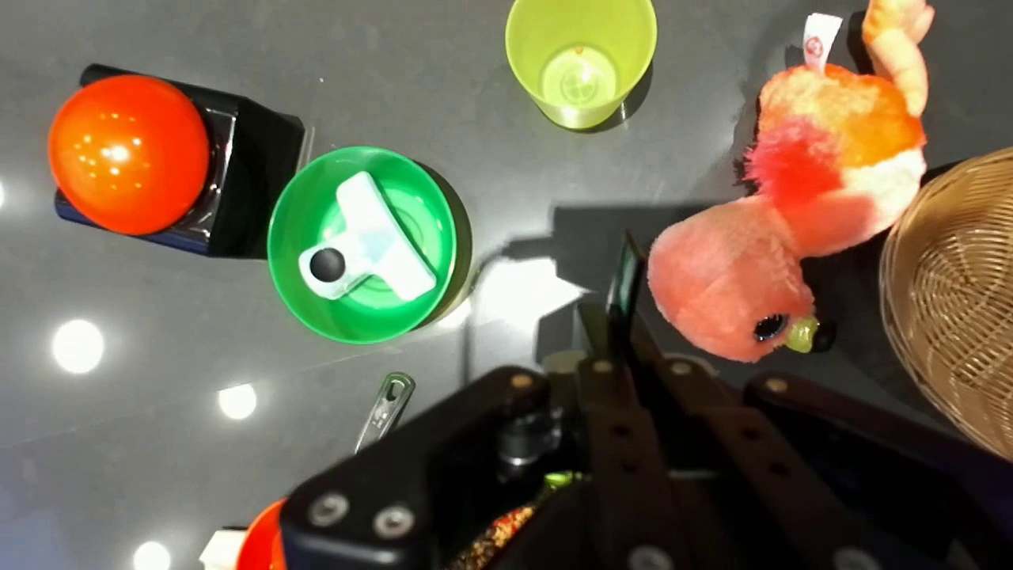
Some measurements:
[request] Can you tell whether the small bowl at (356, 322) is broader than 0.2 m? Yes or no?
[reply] No
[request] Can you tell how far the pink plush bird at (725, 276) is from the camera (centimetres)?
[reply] Approx. 30.3 cm
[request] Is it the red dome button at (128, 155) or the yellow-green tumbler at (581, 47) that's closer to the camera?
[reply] The red dome button
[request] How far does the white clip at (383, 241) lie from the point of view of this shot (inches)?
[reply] Approx. 14.7 in
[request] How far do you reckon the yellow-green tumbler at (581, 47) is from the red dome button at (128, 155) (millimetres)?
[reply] Approx. 270 mm
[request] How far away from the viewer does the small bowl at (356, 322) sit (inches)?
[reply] Approx. 15.2 in
